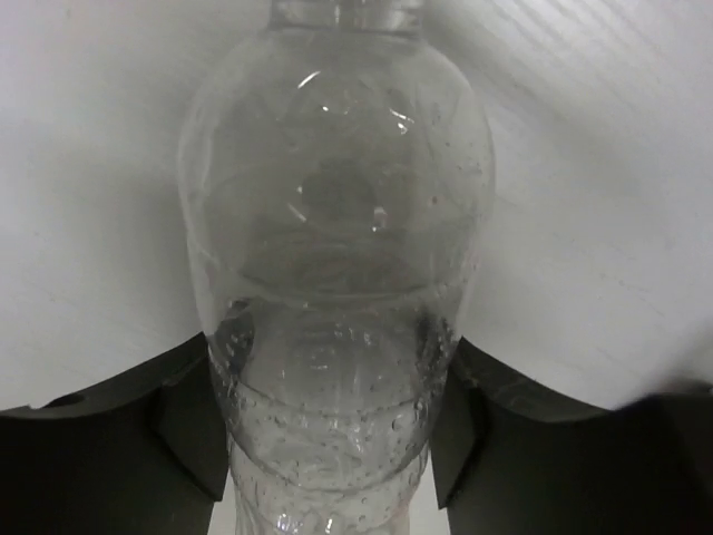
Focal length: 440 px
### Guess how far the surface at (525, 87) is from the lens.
0.106 metres.

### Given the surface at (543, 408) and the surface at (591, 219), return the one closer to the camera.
The surface at (543, 408).

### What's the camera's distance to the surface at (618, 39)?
0.099 metres.

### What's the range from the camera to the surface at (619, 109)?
0.108 metres.

